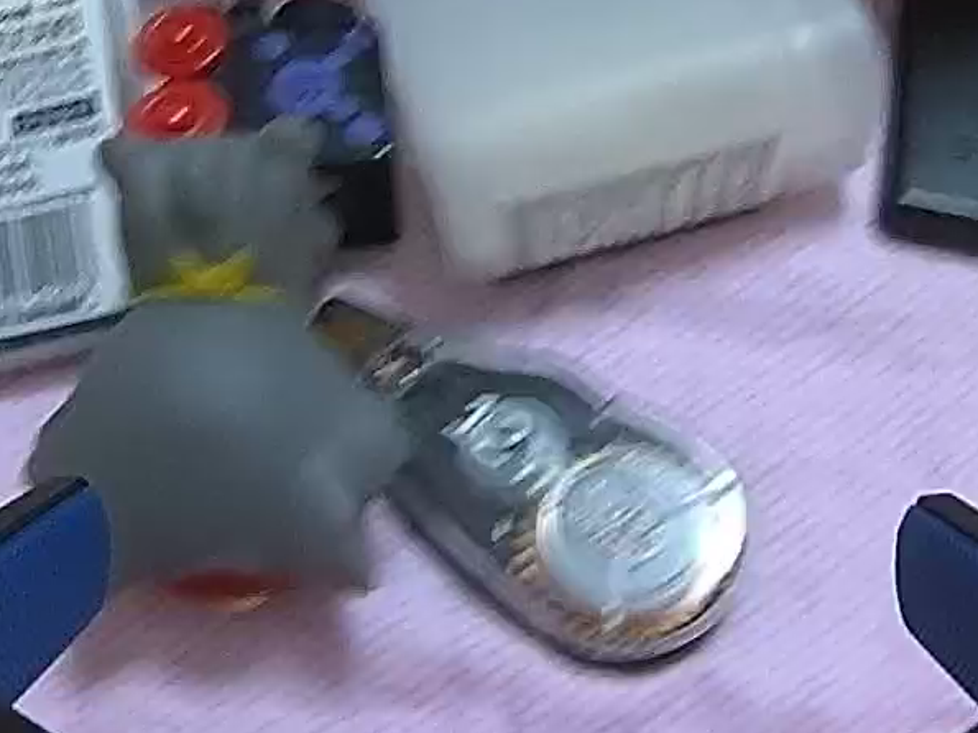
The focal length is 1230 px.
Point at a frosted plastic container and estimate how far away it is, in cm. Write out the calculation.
Location: (623, 63)
Edge pixels: (392, 129), (867, 2)
Span in the image = √((867 - 392)² + (129 - 2)²) = 492 px
Actual span ≈ 8.7 cm
Distance = focal length × actual span / span in the image = 1230 × 8.7 / 492 = 21.8 cm
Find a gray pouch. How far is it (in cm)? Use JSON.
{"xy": [222, 401], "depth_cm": 17.6}
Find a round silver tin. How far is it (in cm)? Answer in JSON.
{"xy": [613, 526], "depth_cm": 19.1}
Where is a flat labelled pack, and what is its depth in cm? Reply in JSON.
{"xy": [15, 140], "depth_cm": 22.6}
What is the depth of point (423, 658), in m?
0.189
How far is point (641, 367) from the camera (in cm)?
21.8
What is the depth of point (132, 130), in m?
0.223
